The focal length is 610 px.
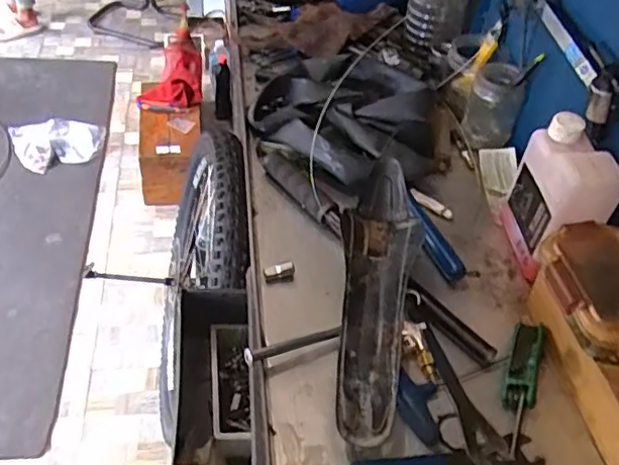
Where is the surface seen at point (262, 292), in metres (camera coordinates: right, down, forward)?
(-0.058, 0.073, 0.742)

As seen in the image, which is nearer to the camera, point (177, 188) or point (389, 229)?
point (389, 229)

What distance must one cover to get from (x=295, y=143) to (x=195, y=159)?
0.586 m

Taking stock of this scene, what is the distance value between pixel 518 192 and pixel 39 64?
215.6 centimetres

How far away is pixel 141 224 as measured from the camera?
191.6cm

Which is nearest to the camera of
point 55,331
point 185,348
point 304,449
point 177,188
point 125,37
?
point 304,449

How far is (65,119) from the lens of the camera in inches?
81.21

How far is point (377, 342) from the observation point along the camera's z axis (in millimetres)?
665

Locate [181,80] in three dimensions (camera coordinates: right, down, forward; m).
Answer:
(-0.417, -0.494, 1.961)

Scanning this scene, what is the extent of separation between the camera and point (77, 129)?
2050 millimetres

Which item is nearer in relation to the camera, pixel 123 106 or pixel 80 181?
pixel 80 181

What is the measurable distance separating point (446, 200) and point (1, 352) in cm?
125.0

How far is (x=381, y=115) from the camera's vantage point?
89.4cm

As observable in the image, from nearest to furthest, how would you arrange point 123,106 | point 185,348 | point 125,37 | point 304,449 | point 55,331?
1. point 304,449
2. point 185,348
3. point 55,331
4. point 123,106
5. point 125,37

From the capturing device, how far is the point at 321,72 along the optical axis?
3.145 feet

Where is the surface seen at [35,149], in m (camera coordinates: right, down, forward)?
(-0.907, -0.276, 1.990)

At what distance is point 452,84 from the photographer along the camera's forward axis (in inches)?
38.60

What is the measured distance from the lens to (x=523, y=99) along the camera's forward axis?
0.879 meters

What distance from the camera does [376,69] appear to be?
0.970 m

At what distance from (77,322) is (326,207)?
3.526 feet

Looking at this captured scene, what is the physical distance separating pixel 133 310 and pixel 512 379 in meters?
1.254

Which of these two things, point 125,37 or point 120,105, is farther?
point 125,37

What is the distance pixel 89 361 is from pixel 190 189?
52.3 cm
